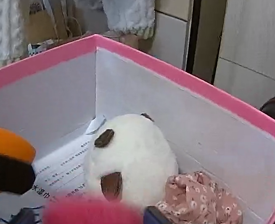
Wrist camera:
Query: Which one is farther, camera-wise: point x=111, y=8 or point x=121, y=223?
Result: point x=111, y=8
Query: Range to point x=240, y=106? No need to be exact.
Result: 8in
Query: State how much farther from the camera point x=214, y=94 is than point x=16, y=180. No need to be exact.
Result: 3in
Query: Checking: how far is point x=214, y=94 from point x=121, y=223? No need to be exact.
Result: 5in
Query: what is distance of point x=55, y=24 to the camera
No need to be exact.
Result: 54in
Query: camera to point x=51, y=32 distance pls
No need to be exact.
Result: 53in
